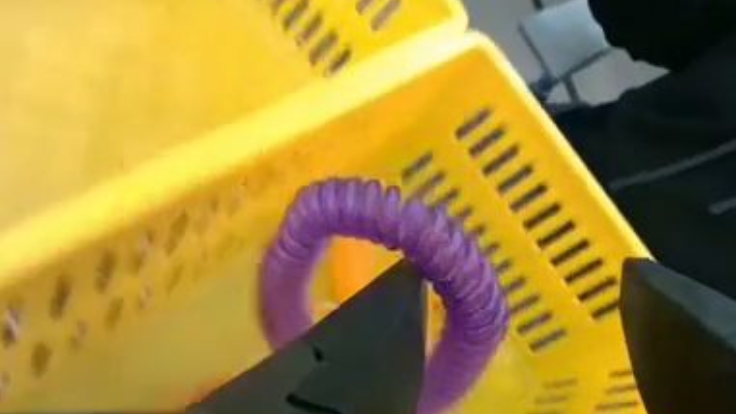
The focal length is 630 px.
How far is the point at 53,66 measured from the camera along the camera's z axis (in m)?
0.171

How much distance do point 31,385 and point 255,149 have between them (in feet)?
0.228

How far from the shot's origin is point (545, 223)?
0.602ft

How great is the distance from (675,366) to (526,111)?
0.105m

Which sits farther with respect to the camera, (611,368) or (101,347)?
(611,368)

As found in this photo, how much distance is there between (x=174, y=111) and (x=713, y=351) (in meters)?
0.155

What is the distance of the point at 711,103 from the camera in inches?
24.38

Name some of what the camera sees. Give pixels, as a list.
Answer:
- purple ring (373, 279)

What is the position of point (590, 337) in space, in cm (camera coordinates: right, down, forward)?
(6.9, 4.1, 18.9)

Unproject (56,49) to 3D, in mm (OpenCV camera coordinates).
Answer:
(-79, -41, 173)

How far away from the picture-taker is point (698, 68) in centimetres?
64.9

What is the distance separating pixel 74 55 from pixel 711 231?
0.613 m

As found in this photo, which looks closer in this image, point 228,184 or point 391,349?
point 391,349

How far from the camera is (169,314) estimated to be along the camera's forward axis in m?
0.161

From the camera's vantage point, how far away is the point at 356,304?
0.284 ft

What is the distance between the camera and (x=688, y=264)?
2.053ft

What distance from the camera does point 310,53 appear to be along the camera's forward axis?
0.676ft

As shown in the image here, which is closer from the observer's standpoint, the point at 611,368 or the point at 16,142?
the point at 16,142
